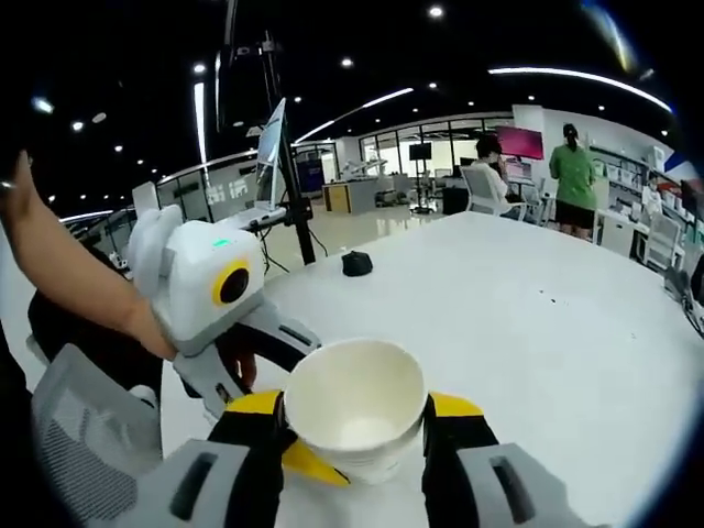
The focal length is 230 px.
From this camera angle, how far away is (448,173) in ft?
14.301

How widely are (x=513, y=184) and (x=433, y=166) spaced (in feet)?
9.919

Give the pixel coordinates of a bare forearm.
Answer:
(78, 275)

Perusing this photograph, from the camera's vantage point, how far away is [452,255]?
518 millimetres

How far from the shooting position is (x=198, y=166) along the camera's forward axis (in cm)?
451.1

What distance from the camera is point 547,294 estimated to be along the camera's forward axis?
32.1 centimetres

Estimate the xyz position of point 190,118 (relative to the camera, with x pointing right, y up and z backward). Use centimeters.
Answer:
(-286.2, 293.0, -251.0)

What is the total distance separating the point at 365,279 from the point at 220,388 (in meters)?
0.373

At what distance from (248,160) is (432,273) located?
626.6 cm

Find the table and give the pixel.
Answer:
(528, 319)

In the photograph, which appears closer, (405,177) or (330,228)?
(330,228)

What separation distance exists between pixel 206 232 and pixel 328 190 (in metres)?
5.379

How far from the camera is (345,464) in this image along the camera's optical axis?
7.9 cm

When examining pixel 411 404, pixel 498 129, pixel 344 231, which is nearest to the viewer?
pixel 411 404

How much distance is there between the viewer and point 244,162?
193.92 inches

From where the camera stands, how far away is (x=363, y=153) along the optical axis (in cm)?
541.3

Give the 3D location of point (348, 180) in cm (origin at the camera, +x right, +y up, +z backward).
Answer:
(-11.2, 228.3, -477.0)

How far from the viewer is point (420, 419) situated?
87 mm

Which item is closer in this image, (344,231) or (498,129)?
(498,129)
